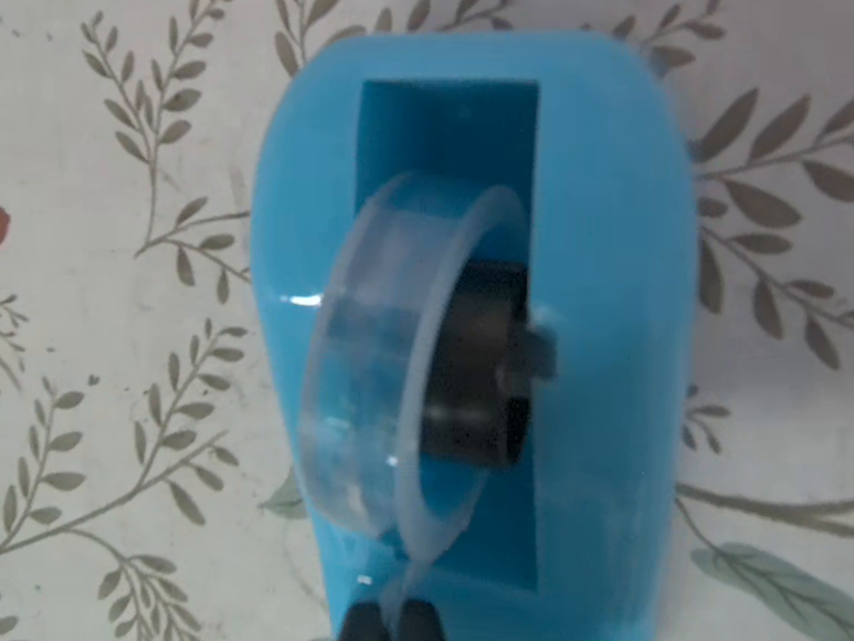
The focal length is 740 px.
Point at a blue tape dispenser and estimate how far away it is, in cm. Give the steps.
Location: (477, 188)
Edge pixels: (295, 467), (674, 465)
Span in pixels = sqrt((674 - 295)^2 + (467 - 465)^2) = 379 px
Actual span ≈ 4.6 cm
Distance from the camera = focal length * actual span / span in pixels = 740 * 4.6 / 379 = 9.0 cm
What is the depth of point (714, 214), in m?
0.115
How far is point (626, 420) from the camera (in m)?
0.085
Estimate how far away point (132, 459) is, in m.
0.155
